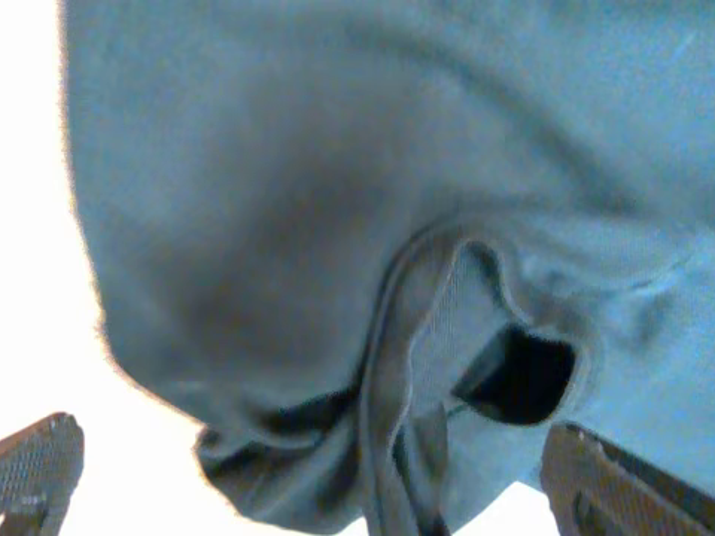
the clothes at pixel (358, 224) camera range = 7.5 in.
the surface at (310, 431) to the clothes at pixel (358, 224) straight line = 3.3 in.
additional distance the surface at (151, 417) beyond the surface at (96, 37) = 1.1 in.
the surface at (310, 431) depth value = 7.4 in.
the surface at (276, 209)–the surface at (96, 37) distance = 3.7 in.
viewer distance to the surface at (291, 118) = 7.3 in.
